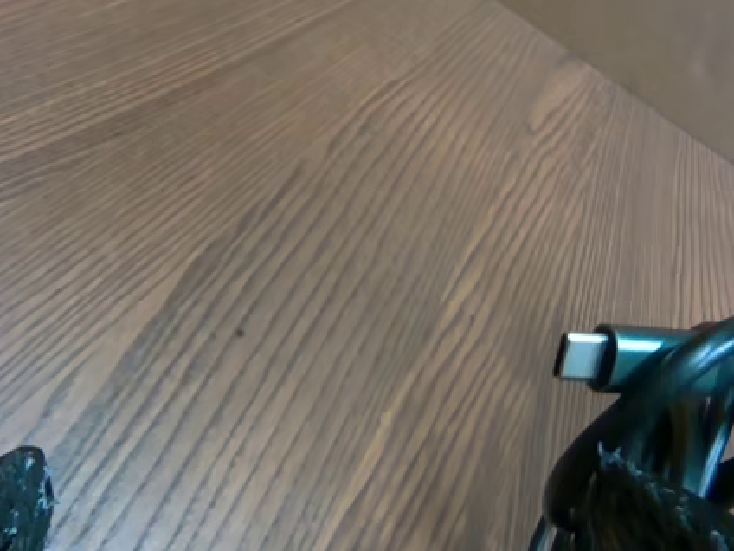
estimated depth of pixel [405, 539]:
0.24 m.
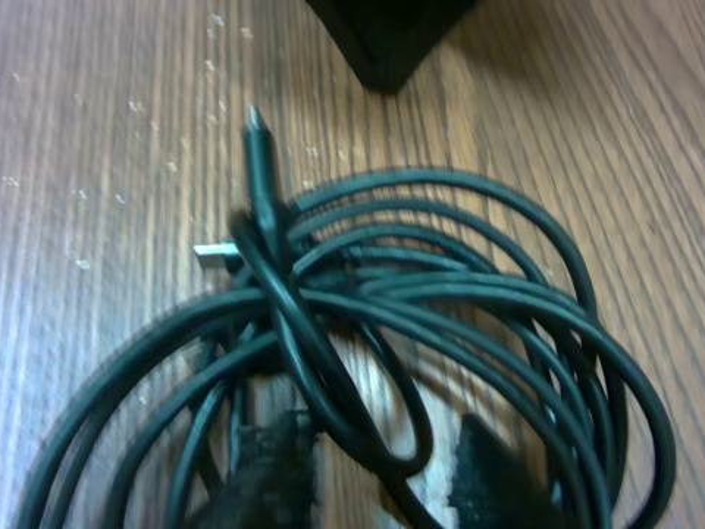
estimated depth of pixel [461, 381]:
0.15 m.
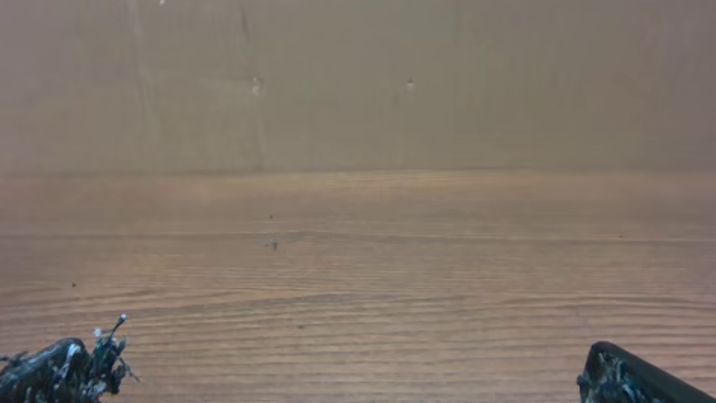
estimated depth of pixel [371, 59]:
0.58 m.
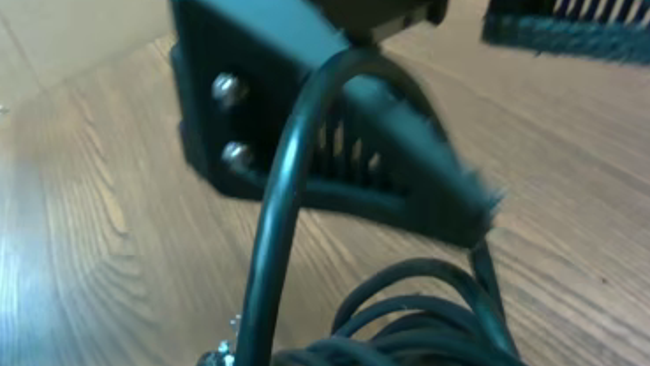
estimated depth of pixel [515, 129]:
0.54 m.
